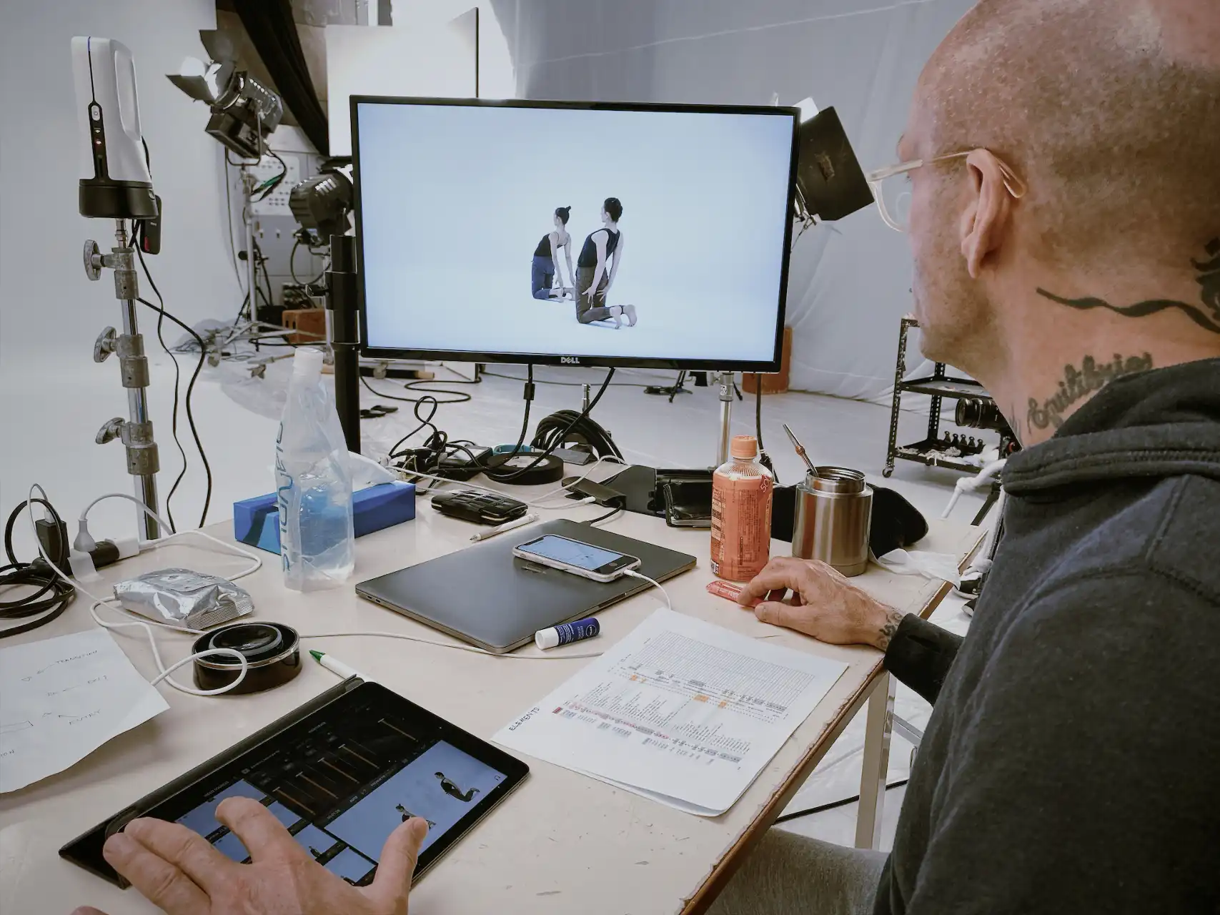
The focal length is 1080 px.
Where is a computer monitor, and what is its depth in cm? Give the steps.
Location: (615, 231)
Opposite edges: (359, 224), (787, 241)
Apparent span = √((787 - 359)² + (241 - 224)²) = 428 px
Physical span ≈ 57.8 cm
Depth = focal length · physical span / apparent span = 1080 · 57.8 / 428 = 145.9 cm
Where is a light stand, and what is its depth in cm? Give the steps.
Location: (129, 374)
Opposite edges: (116, 220), (150, 540)
Apparent span = √((150 - 116)² + (540 - 220)²) = 322 px
Physical span ≈ 40.5 cm
Depth = focal length · physical span / apparent span = 1080 · 40.5 / 322 = 135.8 cm
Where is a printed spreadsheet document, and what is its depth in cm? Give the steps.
Location: (676, 713)
Opposite edges: (495, 740), (842, 673)
Apparent span = √((842 - 495)² + (740 - 673)²) = 353 px
Physical span ≈ 30.9 cm
Depth = focal length · physical span / apparent span = 1080 · 30.9 / 353 = 94.5 cm
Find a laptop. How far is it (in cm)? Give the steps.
Location: (512, 586)
Opposite edges: (361, 595), (693, 561)
Apparent span = √((693 - 361)² + (595 - 561)²) = 334 px
Physical span ≈ 35.1 cm
Depth = focal length · physical span / apparent span = 1080 · 35.1 / 334 = 113.5 cm
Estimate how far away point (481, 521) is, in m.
1.37
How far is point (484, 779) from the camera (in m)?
0.85
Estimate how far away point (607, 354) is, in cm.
150.8
